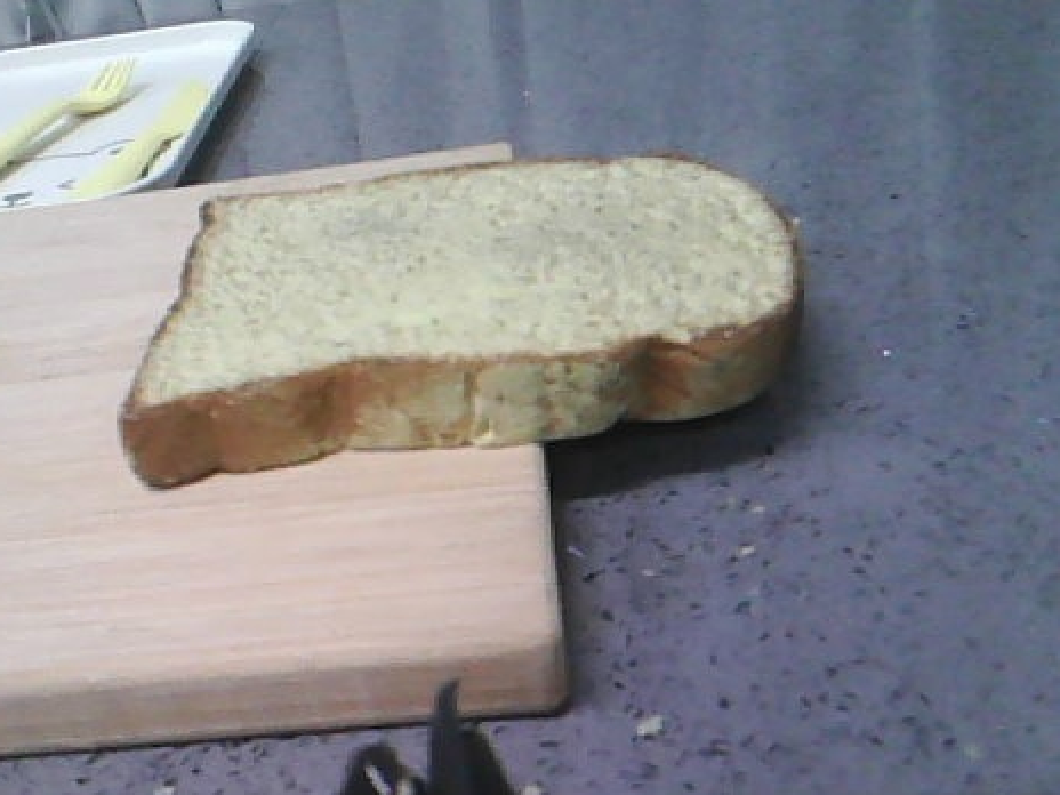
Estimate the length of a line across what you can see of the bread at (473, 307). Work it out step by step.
Physical size ≈ 13.9 cm
Endpoints: (150, 346), (799, 269)
Size in pixels = √((799 - 150)² + (346 - 269)²) = 654 px
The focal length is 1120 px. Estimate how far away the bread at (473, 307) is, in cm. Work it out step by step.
Distance from the camera = focal length × physical size / size in pixels = 1120 × 13.9 / 654 = 23.8 cm
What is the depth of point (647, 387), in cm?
22.4
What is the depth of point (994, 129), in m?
0.358
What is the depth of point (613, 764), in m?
0.175
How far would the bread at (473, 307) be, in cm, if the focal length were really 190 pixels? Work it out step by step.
Distance from the camera = focal length × physical size / size in pixels = 190 × 13.9 / 654 = 4.0 cm
